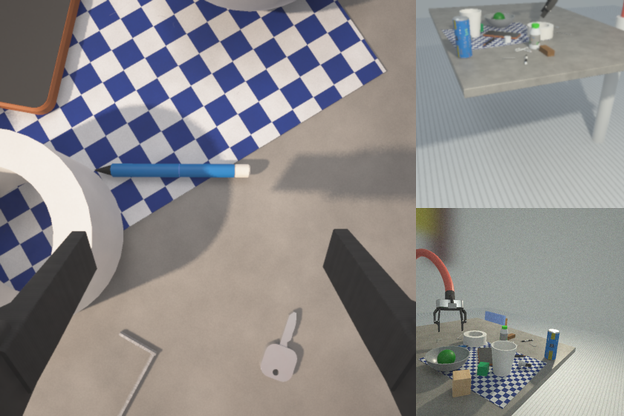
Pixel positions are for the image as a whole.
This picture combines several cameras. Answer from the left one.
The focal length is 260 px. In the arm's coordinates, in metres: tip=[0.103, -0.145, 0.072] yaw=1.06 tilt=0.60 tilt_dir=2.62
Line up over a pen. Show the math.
Pen: at (176, 170)
Spot straight below the gripper: (209, 240)
Gap right in the image ≈ -0.021 m
Gap up in the image ≈ 0.046 m
Image right, in the arm's axes = (cos(yaw), sin(yaw)) = (cos(1.06), sin(1.06)) = (0.489, 0.872)
Image up, in the arm's axes = (-sin(yaw), cos(yaw)) = (-0.872, 0.489)
Move = gap right × image right + gap up × image up = -0.021 × (0.489, 0.872) + 0.046 × (-0.872, 0.489) = (-0.050, 0.004) m
New position = tip + move = (0.103, -0.145) + (-0.050, 0.004) = (0.053, -0.141) m
Length of the move = √((-0.050)² + 0.004²) = 0.050 m
Lined up before moving (within 0.02 m)? 0.050 ≥ 0.02, so no
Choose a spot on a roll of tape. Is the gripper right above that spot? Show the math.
Roll of tape: at (66, 204)
Spot straight below the gripper: (209, 240)
Gap right in the image ≈ -0.070 m
Gap up in the image ≈ 0.021 m
Image right, in the arm's axes = (cos(yaw), sin(yaw)) = (cos(1.06), sin(1.06)) = (0.489, 0.872)
Image up, in the arm's axes = (-sin(yaw), cos(yaw)) = (-0.872, 0.489)
Move = gap right × image right + gap up × image up = -0.070 × (0.489, 0.872) + 0.021 × (-0.872, 0.489) = (-0.053, -0.051) m
New position = tip + move = (0.103, -0.145) + (-0.053, -0.051) = (0.050, -0.196) m
Length of the move = √((-0.053)² + (-0.051)²) = 0.074 m
Lined up (within 0.02 m)? 0.074 ≥ 0.02, so no
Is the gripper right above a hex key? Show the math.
Hex key: at (143, 372)
Spot straight below the gripper: (209, 240)
Gap right in the image ≈ -0.044 m
Gap up in the image ≈ -0.083 m
Image right, in the arm's axes = (cos(yaw), sin(yaw)) = (cos(1.06), sin(1.06)) = (0.489, 0.872)
Image up, in the arm's axes = (-sin(yaw), cos(yaw)) = (-0.872, 0.489)
Move = gap right × image right + gap up × image up = -0.044 × (0.489, 0.872) + (-0.083) × (-0.872, 0.489) = (0.051, -0.079) m
New position = tip + move = (0.103, -0.145) + (0.051, -0.079) = (0.154, -0.224) m
Length of the move = √(0.051² + (-0.079)²) = 0.094 m
Lined up (within 0.02 m)? 0.094 ≥ 0.02, so no
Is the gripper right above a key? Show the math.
Key: at (280, 354)
Spot straight below the gripper: (209, 240)
Gap right in the image ≈ 0.045 m
Gap up in the image ≈ -0.072 m
Image right, in the arm's axes = (cos(yaw), sin(yaw)) = (cos(1.06), sin(1.06)) = (0.489, 0.872)
Image up, in the arm's axes = (-sin(yaw), cos(yaw)) = (-0.872, 0.489)
Move = gap right × image right + gap up × image up = 0.045 × (0.489, 0.872) + (-0.072) × (-0.872, 0.489) = (0.085, 0.004) m
New position = tip + move = (0.103, -0.145) + (0.085, 0.004) = (0.188, -0.141) m
Length of the move = √(0.085² + 0.004²) = 0.085 m
Lined up (within 0.02 m)? 0.085 ≥ 0.02, so no
